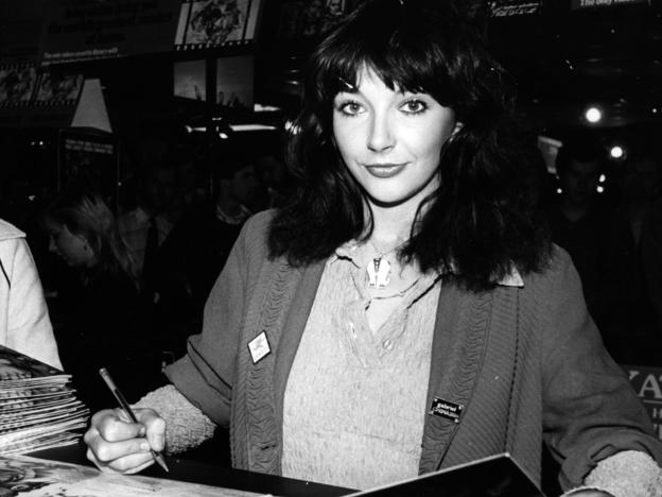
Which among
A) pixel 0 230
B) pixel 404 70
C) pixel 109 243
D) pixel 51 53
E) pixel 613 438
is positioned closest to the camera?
pixel 613 438

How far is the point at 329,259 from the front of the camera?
1485mm

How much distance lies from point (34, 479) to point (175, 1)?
615 centimetres

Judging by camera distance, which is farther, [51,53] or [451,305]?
[51,53]

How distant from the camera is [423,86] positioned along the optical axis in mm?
1281

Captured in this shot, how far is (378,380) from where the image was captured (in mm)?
1300

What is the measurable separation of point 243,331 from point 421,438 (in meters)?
0.39

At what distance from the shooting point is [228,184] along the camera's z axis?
5.41 metres

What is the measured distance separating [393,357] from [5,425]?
25.0 inches

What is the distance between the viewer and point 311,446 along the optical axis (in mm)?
1313

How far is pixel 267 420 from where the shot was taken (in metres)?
1.33

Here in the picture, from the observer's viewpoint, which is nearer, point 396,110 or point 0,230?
point 396,110

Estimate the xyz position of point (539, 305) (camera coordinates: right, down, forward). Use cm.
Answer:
(35, 10, 125)

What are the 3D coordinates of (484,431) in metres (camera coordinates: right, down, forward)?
(0.25, 0.30, 1.22)

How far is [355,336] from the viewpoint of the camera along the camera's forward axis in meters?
1.35

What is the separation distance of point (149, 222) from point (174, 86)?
278 cm

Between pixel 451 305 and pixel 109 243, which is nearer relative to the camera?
pixel 451 305

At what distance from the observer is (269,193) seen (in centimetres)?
576

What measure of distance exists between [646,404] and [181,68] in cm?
566

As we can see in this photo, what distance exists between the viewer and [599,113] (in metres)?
8.14

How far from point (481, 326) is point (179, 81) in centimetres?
675

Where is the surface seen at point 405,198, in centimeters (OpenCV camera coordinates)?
(14, -9, 138)

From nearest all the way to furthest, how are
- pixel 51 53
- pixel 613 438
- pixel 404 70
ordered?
pixel 613 438 < pixel 404 70 < pixel 51 53
